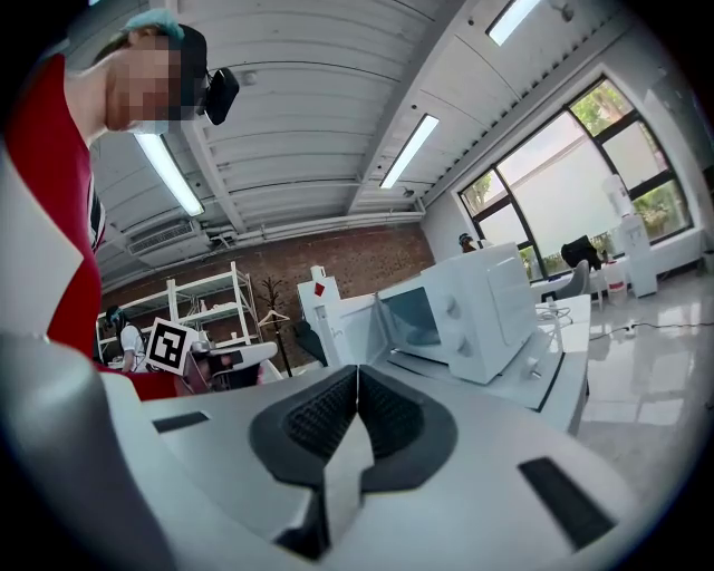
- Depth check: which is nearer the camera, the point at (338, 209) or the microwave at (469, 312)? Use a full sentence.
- Weighing the point at (338, 209) against the microwave at (469, 312) for camera distance, the nearer is the microwave at (469, 312).
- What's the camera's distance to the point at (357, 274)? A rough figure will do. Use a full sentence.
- Looking through the camera, the point at (357, 274) is about 3.1 m away.
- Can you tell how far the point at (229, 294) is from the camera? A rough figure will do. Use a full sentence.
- The depth of the point at (229, 294) is 2.3 m.
